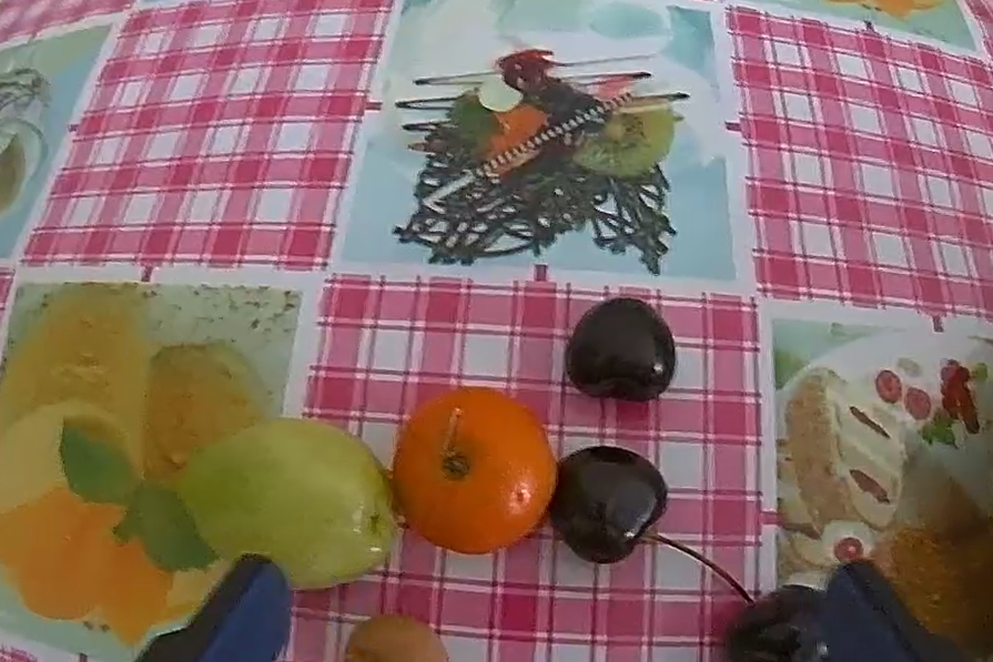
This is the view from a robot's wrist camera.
If a spotlight crossed the photo starting at the left edge, would it light the green apple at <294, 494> before or after lighting the centre? Return JSON. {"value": "before"}
Suppose the camera faces due south. Is the tangerine at <473, 474> on the west or east side of the green apple? Return JSON. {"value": "west"}
